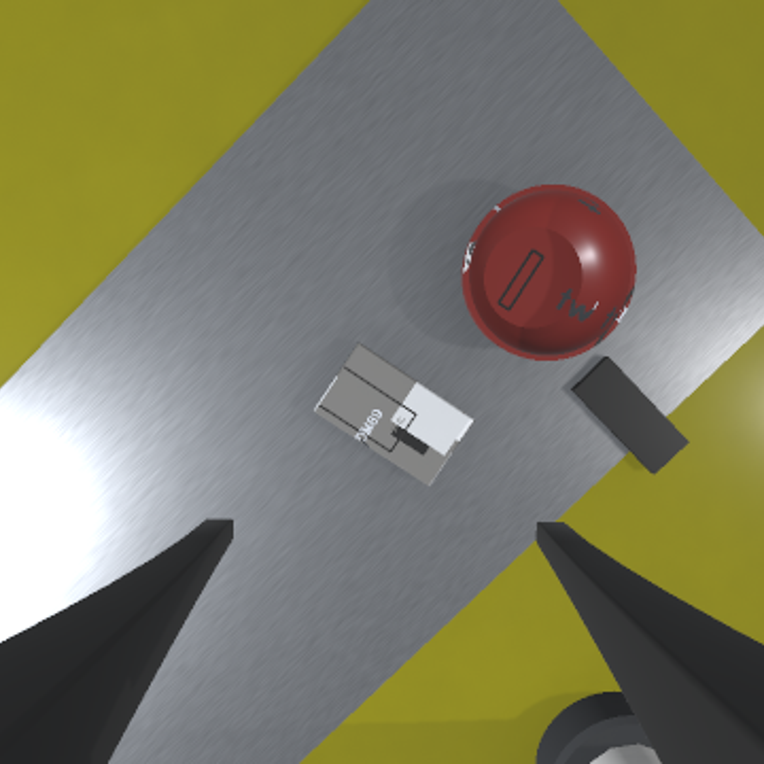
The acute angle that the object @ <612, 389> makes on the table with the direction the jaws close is 45°.
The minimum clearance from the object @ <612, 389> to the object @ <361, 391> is 2 inches.
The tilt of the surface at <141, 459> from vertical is 90°.
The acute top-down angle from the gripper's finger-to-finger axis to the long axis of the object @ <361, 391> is 34°.
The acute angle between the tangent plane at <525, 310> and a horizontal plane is 0°.
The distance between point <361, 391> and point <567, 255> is 5 inches.
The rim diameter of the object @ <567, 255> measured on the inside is 3 inches.
